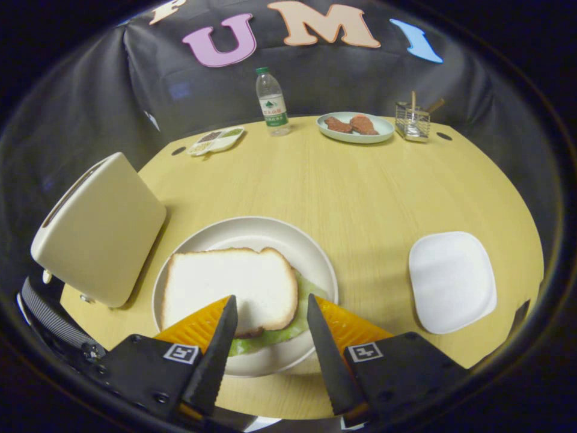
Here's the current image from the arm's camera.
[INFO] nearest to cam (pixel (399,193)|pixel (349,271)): Pixel (349,271)
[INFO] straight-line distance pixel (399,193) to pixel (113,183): 445 millimetres
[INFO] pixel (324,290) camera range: 185 millimetres
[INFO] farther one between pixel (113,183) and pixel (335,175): Pixel (335,175)
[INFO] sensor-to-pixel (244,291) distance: 186 millimetres
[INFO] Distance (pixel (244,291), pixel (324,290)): 82 millimetres
